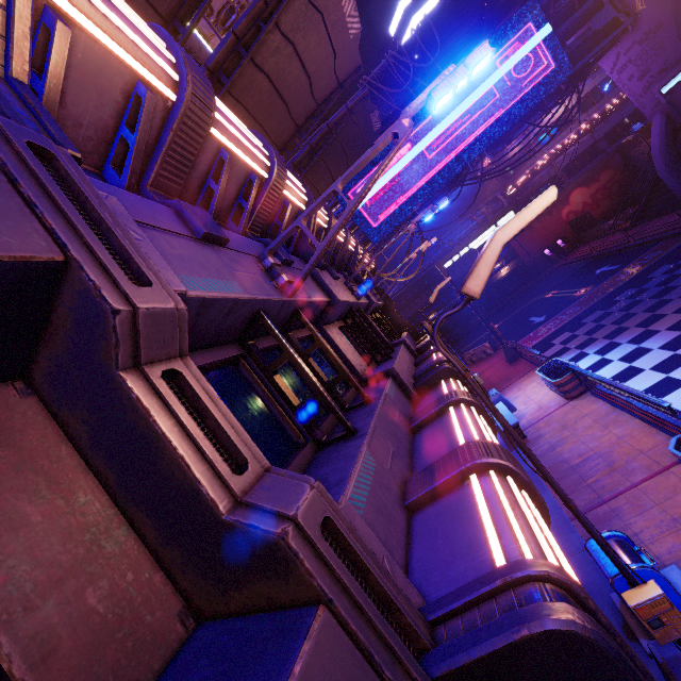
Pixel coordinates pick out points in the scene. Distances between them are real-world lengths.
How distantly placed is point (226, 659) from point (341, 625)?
0.38 meters

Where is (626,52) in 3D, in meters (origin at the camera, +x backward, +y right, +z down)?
(-19.73, 16.56, -16.68)

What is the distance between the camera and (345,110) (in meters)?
11.4

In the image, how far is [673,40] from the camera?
17359 mm

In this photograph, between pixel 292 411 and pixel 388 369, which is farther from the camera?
pixel 388 369

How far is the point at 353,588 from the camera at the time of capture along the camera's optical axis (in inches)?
49.1

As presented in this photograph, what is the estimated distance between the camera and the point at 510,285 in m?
41.7

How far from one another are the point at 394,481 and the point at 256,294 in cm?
217

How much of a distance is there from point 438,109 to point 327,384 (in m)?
3.47

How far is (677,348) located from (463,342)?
2601 cm

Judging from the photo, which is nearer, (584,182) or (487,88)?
(487,88)

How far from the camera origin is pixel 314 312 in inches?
218

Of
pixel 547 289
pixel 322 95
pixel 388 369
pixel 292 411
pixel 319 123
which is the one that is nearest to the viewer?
pixel 292 411

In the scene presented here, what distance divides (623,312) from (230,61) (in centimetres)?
1843

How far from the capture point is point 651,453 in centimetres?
786

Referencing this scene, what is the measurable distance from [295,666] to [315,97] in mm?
12136

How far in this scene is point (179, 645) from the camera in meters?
1.24

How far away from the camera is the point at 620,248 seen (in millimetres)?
25219

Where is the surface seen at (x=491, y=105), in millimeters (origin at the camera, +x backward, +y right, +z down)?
(-19266, 8519, -13275)

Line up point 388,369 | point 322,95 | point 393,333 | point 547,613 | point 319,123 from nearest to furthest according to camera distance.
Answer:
point 547,613
point 388,369
point 322,95
point 393,333
point 319,123

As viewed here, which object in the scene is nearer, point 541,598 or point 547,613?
point 547,613

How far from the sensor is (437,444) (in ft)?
12.3

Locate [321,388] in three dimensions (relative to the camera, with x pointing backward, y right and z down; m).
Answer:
(-3.48, -0.19, 0.49)
